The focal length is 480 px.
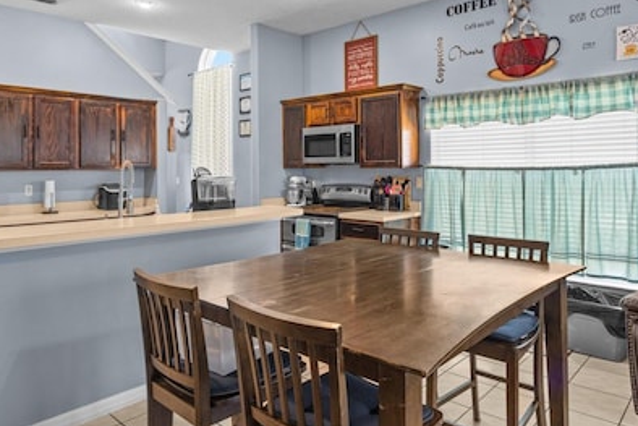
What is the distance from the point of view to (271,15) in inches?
197

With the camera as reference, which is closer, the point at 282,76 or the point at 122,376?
the point at 122,376

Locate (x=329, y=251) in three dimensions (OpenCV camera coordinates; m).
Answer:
(0.07, 0.21, 2.75)

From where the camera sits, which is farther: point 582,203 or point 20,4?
point 20,4

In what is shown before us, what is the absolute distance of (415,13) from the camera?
185 inches

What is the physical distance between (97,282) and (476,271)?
2016 millimetres

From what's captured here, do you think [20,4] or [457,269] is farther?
[20,4]

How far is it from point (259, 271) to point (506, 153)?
2.87 metres

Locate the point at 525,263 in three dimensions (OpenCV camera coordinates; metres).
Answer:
(1.04, 0.25, 2.37)

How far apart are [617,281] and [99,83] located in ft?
18.3

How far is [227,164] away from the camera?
23.6 ft

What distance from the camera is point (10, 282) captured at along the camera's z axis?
242cm

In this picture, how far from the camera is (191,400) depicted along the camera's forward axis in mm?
1716

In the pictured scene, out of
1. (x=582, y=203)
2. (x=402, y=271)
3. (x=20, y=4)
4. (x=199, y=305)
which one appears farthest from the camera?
(x=20, y=4)

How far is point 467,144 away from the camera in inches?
174

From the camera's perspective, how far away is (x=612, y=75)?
3.47 metres

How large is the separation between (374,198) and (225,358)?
95.2 inches

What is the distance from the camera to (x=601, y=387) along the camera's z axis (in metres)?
3.02

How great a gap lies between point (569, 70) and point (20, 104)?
507 centimetres

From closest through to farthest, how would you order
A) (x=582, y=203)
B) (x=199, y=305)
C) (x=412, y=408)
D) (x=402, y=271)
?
(x=412, y=408) < (x=199, y=305) < (x=402, y=271) < (x=582, y=203)

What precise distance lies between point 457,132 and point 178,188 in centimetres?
502

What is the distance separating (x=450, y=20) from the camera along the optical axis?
4.43 m

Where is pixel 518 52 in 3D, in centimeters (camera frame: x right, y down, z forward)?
(175, -140, 397)
